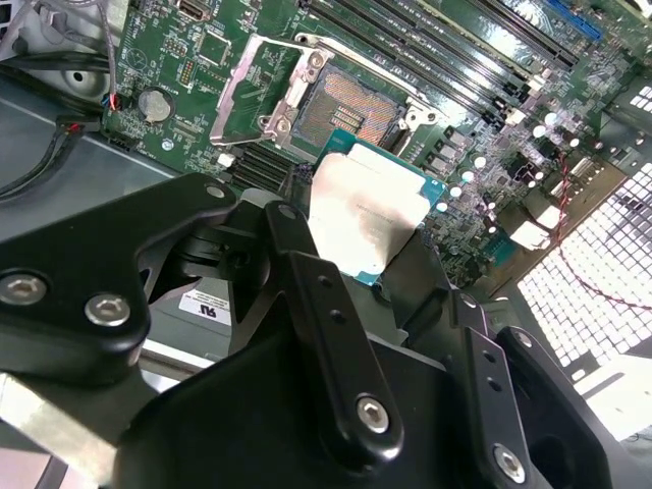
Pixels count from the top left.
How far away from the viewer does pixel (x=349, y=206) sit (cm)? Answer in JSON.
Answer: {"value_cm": 14.9}
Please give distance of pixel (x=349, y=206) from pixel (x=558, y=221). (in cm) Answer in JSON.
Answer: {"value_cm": 19.6}
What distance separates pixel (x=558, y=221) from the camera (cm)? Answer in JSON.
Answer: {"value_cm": 27.4}
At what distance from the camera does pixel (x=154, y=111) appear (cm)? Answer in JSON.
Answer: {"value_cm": 25.7}
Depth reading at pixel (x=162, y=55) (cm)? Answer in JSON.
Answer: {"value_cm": 24.3}
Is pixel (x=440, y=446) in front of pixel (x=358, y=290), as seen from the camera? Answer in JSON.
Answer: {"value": true}
